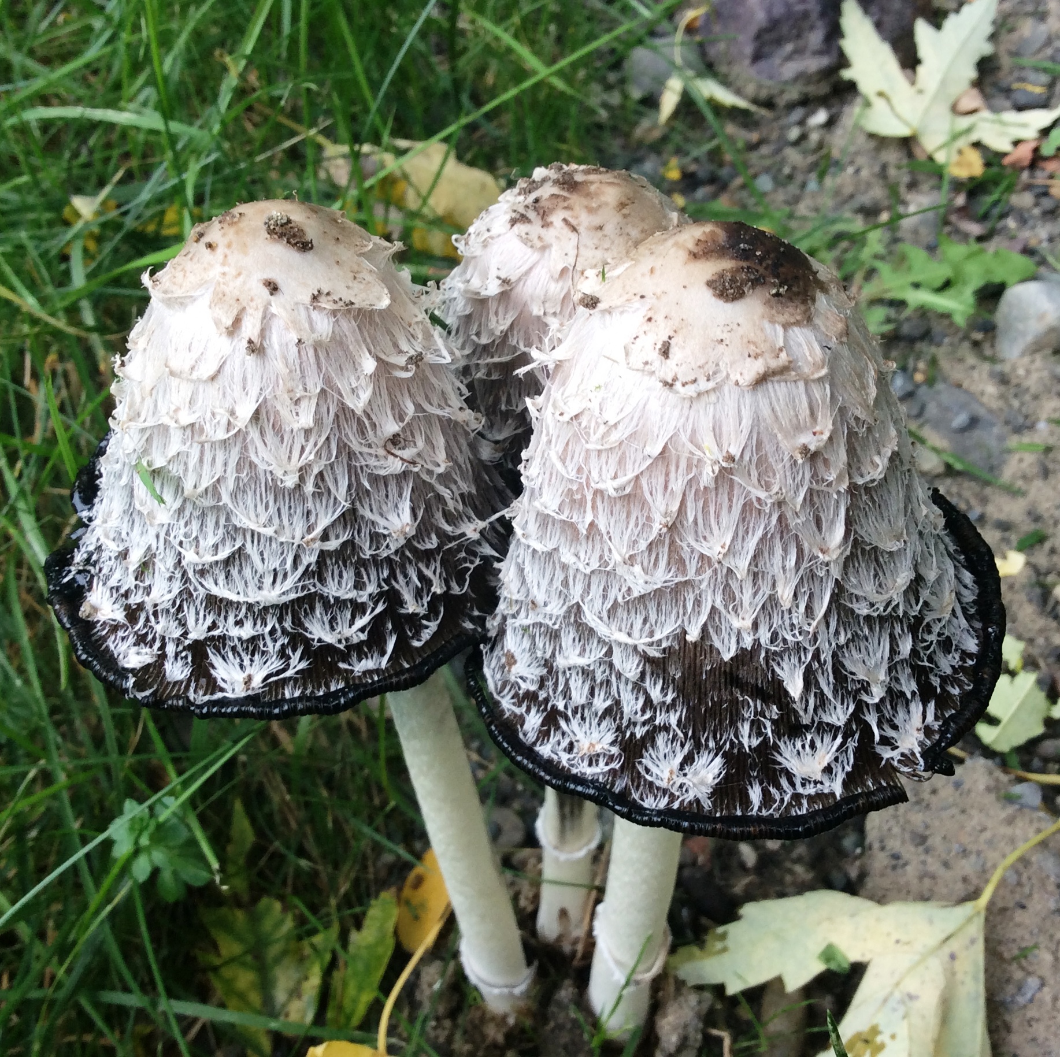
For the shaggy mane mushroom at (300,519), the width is 0.060 m.
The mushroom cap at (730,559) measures 0.078 m across.
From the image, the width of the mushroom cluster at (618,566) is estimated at 0.121 m.
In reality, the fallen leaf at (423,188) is 0.025 m wide.
